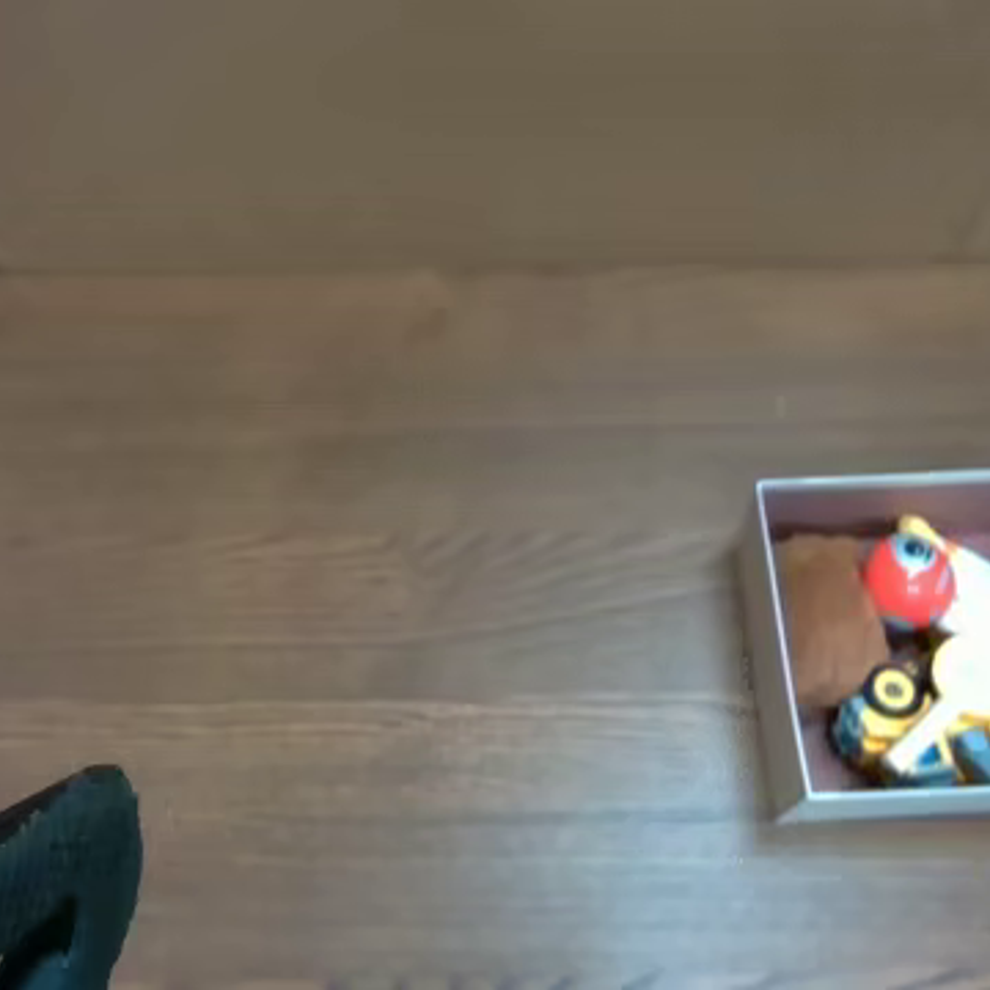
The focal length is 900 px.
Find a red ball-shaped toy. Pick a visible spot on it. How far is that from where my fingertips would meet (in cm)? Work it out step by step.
Where the fingertips would meet: at (574, 814), depth: about 9.5 cm
Red ball-shaped toy: at (911, 581), depth: about 53.5 cm
Forward = object depth - fingertip depth = 53.5 - 9.5 = 44.0 cm
Right of the fingertips: about 19.8 cm
Down from the fingertips: about 1.7 cm
Distance = sqrt(forward^2 + right^2 + down^2) = sqrt(44.0^2 + 19.8^2 + 1.7^2) = 48.3 cm
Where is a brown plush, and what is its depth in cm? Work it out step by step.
Pixel: (837, 644)
Edge pixels: (822, 538), (845, 696)
Size in the image = sqrt((845 - 822)^2 + (696 - 538)^2) = 160 px
Actual size: about 9.7 cm
Depth = focal length * actual size / size in the image = 900 * 9.7 / 160 = 54.6 cm
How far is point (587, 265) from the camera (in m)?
0.760
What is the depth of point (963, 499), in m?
0.588
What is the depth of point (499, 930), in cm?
51.9
